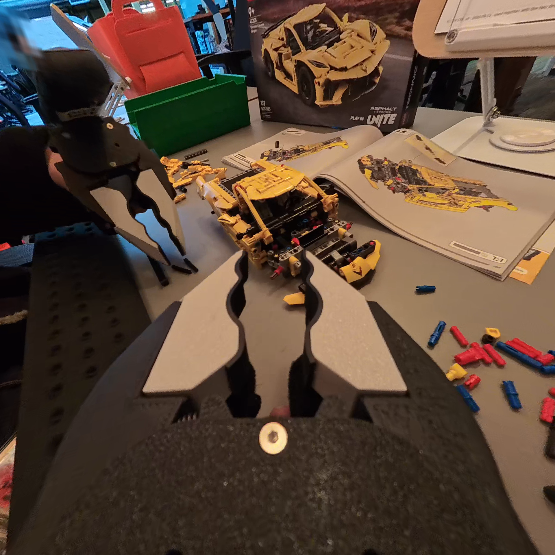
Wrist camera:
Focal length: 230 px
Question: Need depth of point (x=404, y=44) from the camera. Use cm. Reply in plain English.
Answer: It's roughly 36.3 centimeters from the lens.

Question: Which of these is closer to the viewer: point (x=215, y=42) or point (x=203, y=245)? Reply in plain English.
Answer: Point (x=203, y=245) is closer.

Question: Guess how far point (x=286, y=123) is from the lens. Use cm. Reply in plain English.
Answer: 60.0 centimeters from the camera.

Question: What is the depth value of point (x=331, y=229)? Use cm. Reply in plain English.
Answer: Somewhere near 25.3 centimeters.

